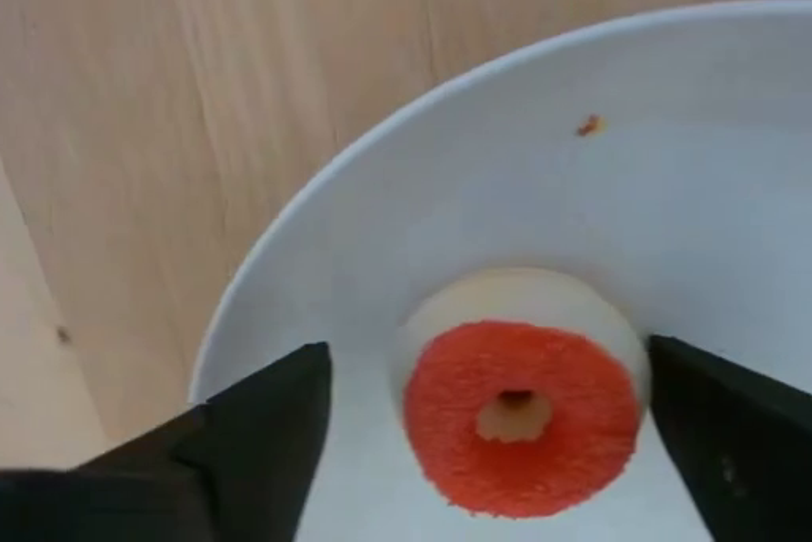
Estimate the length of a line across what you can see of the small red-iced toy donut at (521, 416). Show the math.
True size ≈ 4.3 cm
Edge pixels: (404, 393), (643, 393)
Apparent size = 643 - 404 = 239 px
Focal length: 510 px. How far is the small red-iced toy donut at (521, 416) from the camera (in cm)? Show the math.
Distance from the camera = focal length * true size / apparent size = 510 * 4.3 / 239 = 9.2 cm
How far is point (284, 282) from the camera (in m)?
0.099
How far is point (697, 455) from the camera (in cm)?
8.8
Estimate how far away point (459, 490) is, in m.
0.096
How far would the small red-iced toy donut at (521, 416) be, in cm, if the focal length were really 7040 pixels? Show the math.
Distance from the camera = focal length * true size / apparent size = 7040 * 4.3 / 239 = 126.7 cm
